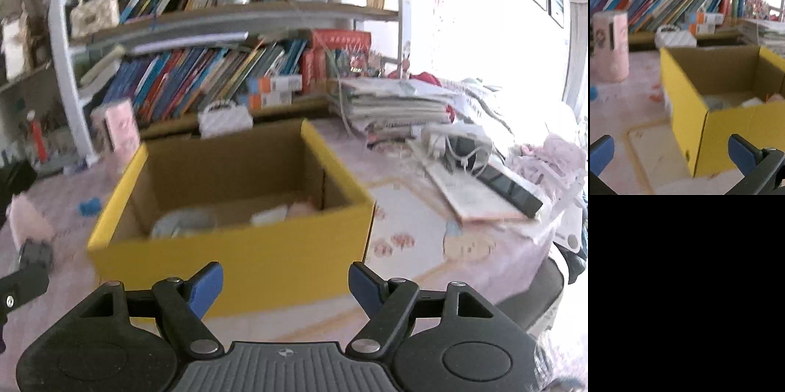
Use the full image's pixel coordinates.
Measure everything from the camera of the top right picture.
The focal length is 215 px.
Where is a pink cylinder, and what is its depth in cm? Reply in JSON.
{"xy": [611, 45], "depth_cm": 45.6}
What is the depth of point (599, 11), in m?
0.66
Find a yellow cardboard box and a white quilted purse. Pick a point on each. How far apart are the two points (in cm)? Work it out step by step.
Yellow cardboard box: at (731, 126), depth ≈ 24.1 cm
White quilted purse: at (675, 37), depth ≈ 67.4 cm
Gap in the image plane ≈ 21.0 cm
Depth gap = 67.4 - 24.1 = 43.3 cm
Distance = √(gap in the image plane² + depth gap²) = √(21.0² + 43.3²) = 48.1 cm
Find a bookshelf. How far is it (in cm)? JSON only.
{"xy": [659, 3], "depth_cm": 73.1}
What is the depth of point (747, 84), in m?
0.49
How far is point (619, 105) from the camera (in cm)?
42.2
